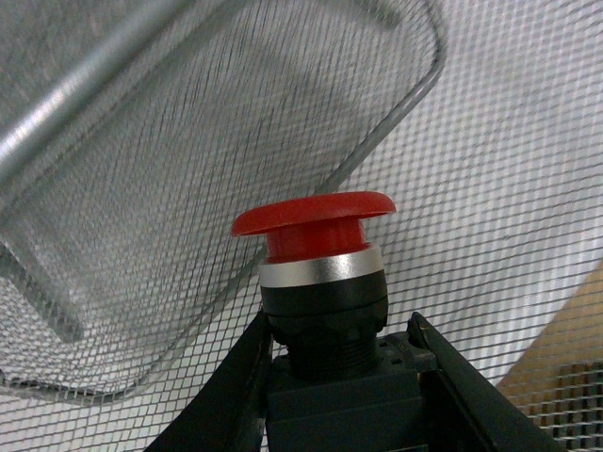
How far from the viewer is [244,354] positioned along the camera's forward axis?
3.09 inches

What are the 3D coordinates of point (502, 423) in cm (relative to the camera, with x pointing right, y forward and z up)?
(3.4, 6.4, -3.3)

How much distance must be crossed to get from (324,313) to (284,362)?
20mm

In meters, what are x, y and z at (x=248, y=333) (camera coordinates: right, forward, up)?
(-0.012, 0.085, -0.023)

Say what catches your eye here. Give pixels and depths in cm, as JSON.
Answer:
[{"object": "button", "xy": [316, 245], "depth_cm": 8.2}]

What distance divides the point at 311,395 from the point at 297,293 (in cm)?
2.0

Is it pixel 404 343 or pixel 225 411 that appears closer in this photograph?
pixel 225 411

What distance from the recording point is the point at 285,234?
8.4 cm

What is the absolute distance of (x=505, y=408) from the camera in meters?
0.067

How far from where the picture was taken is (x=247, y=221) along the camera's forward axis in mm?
84

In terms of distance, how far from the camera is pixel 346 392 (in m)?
0.074

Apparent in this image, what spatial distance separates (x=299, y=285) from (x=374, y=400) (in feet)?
0.089

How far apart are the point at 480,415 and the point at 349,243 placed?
0.041m

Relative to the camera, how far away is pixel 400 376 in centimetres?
7.5

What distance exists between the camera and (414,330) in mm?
90

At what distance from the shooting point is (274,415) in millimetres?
75
